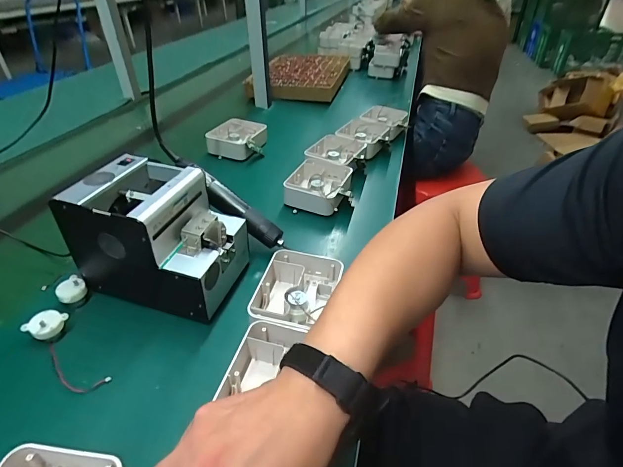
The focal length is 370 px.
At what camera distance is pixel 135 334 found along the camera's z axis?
17.35 inches

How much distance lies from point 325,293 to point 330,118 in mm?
826

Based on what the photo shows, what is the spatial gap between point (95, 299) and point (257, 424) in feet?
1.158

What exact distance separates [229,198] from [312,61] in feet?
3.122

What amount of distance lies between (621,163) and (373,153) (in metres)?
0.629

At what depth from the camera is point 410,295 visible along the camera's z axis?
0.307m

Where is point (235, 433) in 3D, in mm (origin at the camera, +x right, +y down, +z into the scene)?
(-48, 125, 230)

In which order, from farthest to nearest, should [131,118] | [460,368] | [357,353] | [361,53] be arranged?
[361,53] → [460,368] → [131,118] → [357,353]

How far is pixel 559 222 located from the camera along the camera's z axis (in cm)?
27.6

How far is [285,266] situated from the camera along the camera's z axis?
0.498 metres

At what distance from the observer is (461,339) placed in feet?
4.173

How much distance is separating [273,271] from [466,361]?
3.355 feet

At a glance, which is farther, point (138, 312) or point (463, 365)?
point (463, 365)

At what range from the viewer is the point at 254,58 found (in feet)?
3.385

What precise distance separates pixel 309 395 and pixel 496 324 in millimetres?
1211

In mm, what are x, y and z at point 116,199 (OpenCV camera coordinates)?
(-247, -43, 467)

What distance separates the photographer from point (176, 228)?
18.53 inches

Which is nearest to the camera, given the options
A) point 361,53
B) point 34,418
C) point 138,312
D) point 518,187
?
point 518,187

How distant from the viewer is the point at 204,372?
421 millimetres

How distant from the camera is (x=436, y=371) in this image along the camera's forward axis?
1.283 meters

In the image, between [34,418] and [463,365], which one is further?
[463,365]

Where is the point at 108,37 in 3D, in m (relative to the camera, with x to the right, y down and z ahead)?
(-0.595, -0.574, 1.080)

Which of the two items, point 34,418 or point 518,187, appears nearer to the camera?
point 518,187
